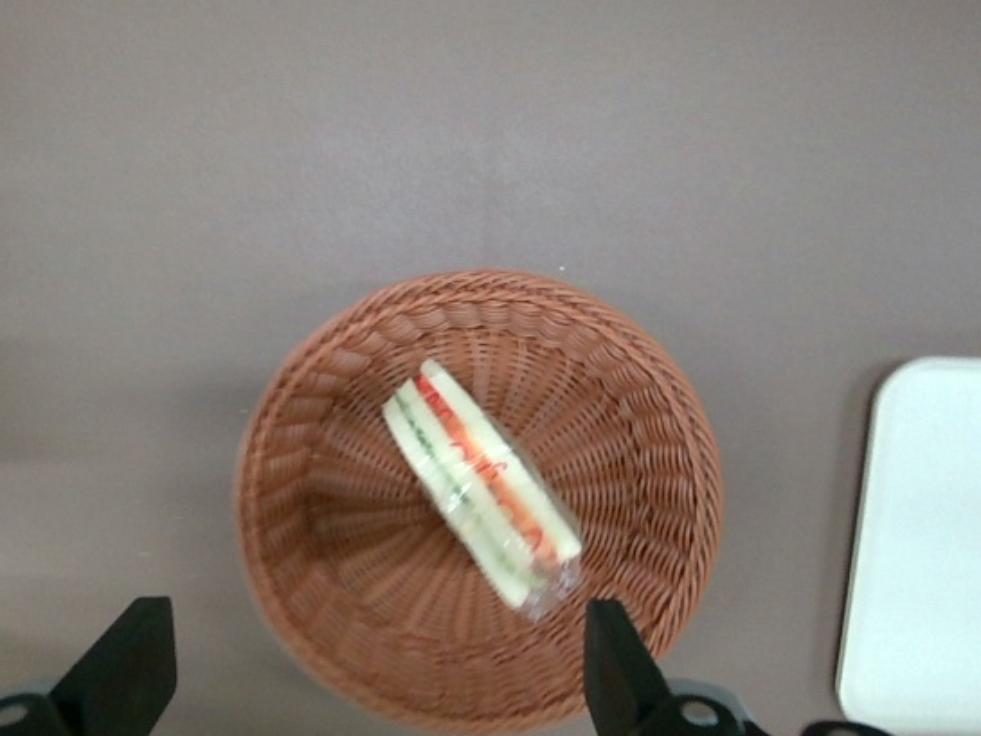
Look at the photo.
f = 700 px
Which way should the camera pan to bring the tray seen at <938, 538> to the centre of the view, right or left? Right
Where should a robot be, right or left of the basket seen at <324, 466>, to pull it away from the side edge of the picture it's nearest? Right
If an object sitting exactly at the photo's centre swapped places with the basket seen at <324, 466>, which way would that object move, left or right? Left
